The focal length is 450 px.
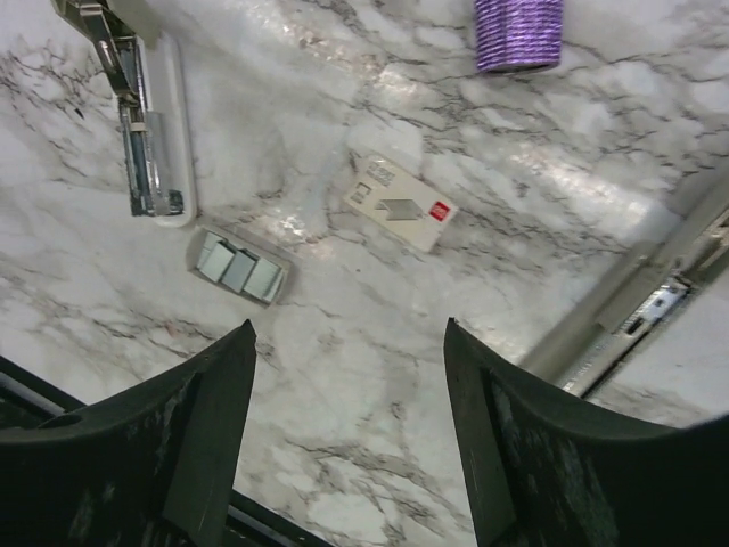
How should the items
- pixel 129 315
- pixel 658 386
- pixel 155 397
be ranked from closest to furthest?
pixel 155 397 < pixel 658 386 < pixel 129 315

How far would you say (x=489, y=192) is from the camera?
23.7 cm

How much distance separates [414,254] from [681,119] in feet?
0.482

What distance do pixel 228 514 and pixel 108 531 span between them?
0.300m

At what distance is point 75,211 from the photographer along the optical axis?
0.276 m

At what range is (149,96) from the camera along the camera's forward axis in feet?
0.727

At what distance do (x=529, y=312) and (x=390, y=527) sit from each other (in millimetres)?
180

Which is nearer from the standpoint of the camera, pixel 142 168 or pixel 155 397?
pixel 155 397

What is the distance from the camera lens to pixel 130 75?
0.704ft

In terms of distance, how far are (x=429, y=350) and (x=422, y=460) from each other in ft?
0.259

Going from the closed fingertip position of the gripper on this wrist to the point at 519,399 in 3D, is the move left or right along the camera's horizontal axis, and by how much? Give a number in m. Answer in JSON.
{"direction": "right", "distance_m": 0.035}

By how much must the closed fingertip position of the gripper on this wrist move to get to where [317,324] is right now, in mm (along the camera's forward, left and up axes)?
(124, 25, -10)

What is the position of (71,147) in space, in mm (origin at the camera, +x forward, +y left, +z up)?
(264, 177, 77)

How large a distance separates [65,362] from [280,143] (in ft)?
0.727

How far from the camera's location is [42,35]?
248 millimetres

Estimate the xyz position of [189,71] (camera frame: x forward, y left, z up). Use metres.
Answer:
(0.242, 0.097, 0.112)

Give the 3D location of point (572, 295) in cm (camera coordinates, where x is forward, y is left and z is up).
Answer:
(24.6, -11.3, -1.1)

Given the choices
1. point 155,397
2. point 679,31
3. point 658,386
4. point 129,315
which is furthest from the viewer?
point 129,315

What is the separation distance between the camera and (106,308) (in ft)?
0.960

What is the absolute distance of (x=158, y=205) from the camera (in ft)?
0.779

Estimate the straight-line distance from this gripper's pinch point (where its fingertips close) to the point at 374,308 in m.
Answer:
0.117

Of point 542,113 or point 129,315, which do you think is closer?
point 542,113

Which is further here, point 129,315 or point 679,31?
point 129,315

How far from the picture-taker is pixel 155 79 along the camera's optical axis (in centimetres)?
22.4

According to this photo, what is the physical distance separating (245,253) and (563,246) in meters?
0.176

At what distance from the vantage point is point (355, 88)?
0.232m

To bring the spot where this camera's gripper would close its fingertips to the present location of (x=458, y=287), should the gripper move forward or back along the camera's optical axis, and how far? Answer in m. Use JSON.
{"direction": "forward", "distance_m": 0.105}
